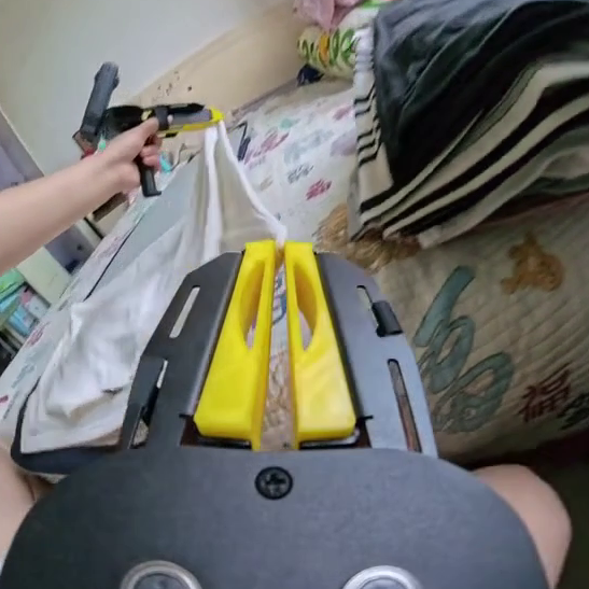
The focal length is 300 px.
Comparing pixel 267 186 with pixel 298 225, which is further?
pixel 267 186

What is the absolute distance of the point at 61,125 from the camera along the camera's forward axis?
153.22 inches

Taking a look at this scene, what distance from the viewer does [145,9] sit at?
2.904 metres

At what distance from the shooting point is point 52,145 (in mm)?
4088

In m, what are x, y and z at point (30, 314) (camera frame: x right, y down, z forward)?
(-4.508, 0.512, 4.060)

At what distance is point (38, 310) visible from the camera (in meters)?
4.213

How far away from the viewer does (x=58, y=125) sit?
3878mm

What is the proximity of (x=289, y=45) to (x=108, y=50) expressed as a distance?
2951 millimetres

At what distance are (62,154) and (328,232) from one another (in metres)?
6.067

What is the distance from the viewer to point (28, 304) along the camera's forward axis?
159.84 inches

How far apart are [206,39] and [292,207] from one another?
4393 millimetres

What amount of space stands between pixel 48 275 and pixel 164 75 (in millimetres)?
4041

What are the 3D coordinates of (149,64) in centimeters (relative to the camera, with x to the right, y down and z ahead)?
(-225.2, -350.9, 349.8)

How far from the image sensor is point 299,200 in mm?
917

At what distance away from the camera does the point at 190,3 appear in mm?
2949

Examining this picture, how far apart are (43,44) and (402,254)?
6.491 metres

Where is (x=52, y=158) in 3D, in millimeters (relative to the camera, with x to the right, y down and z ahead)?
(-4591, -2419, 4233)

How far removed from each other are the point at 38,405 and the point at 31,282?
194.17 inches

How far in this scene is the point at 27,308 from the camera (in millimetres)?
4023
